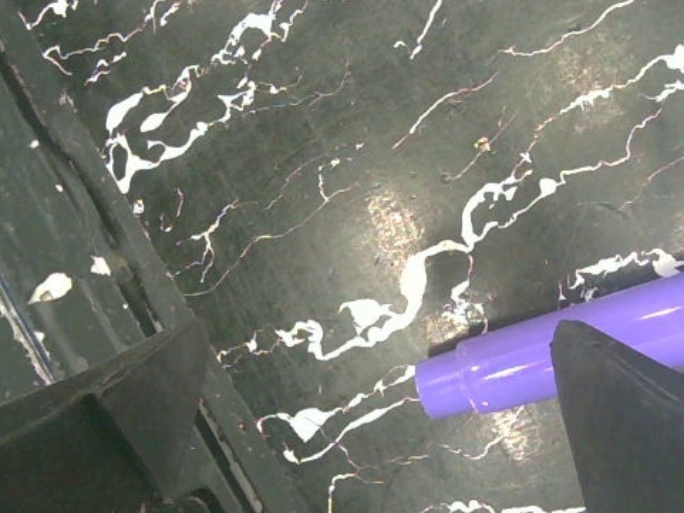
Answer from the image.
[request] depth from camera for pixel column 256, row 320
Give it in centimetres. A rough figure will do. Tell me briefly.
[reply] The camera sees pixel column 256, row 320 at a depth of 30 centimetres.
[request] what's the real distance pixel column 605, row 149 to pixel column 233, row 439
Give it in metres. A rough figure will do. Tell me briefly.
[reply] distance from pixel column 605, row 149 to pixel column 233, row 439 is roughly 0.22 metres
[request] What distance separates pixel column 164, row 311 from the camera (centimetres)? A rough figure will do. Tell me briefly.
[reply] Along the camera's viewing axis, pixel column 164, row 311 is 32 centimetres out.
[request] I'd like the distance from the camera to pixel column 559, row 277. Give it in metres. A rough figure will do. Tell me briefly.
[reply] The depth of pixel column 559, row 277 is 0.25 metres.
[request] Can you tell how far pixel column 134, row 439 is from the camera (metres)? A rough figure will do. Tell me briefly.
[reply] Looking through the camera, pixel column 134, row 439 is about 0.11 metres away.
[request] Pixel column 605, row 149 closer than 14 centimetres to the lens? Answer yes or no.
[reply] No
